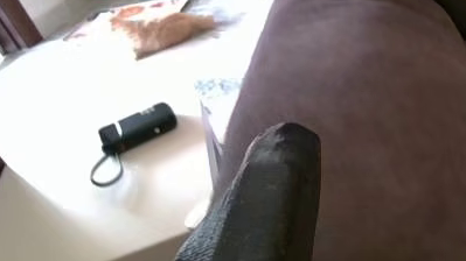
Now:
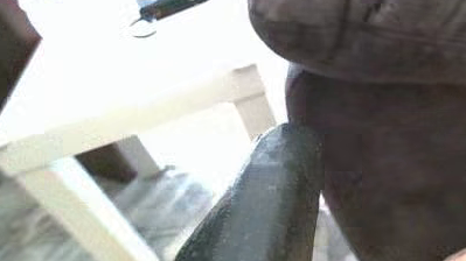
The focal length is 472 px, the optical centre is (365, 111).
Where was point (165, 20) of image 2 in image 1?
[129, 154]
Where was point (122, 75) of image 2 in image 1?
[87, 228]
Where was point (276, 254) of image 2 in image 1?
on the gripper
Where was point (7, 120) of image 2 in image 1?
out of view
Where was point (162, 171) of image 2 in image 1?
out of view
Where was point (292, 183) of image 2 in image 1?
on the gripper
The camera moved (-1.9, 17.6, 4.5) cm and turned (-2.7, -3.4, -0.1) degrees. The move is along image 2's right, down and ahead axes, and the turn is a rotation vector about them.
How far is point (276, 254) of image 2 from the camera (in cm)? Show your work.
In image 1: it moves with the camera, so can't triangulate
Estimated depth ≈ 6.0 cm
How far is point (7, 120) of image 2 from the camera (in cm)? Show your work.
In image 1: out of view, so can't triangulate
Estimated depth ≈ 57.7 cm
